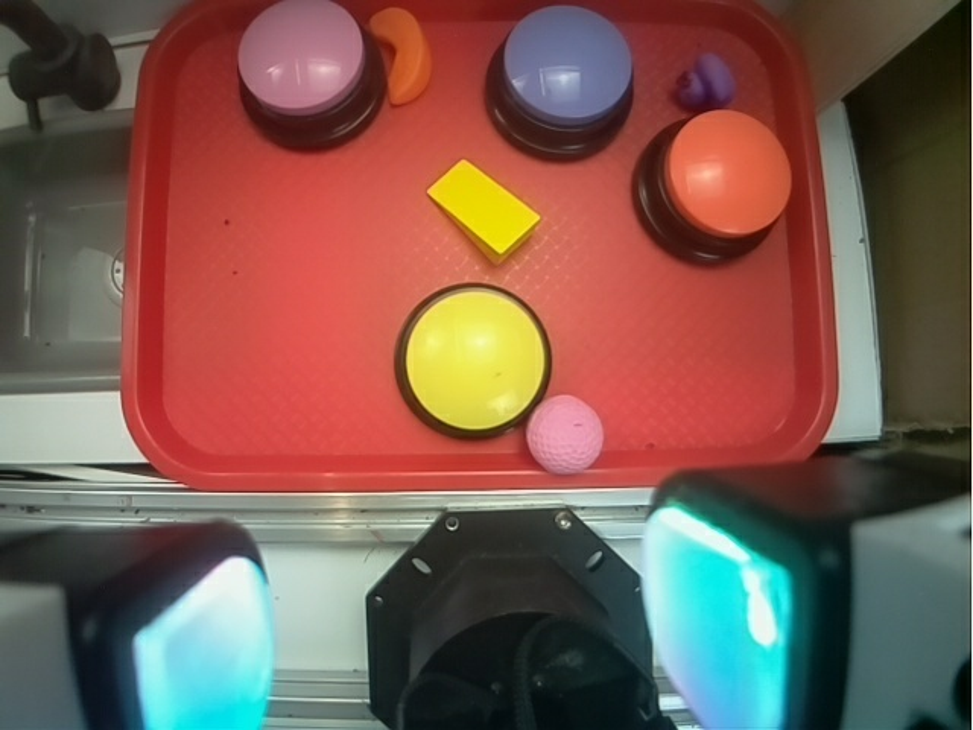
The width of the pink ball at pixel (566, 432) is 4.2 cm.
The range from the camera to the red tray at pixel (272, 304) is 29.1 cm.
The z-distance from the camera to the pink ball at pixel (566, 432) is 25.9 cm.
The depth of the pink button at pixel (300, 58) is 26.3 cm.
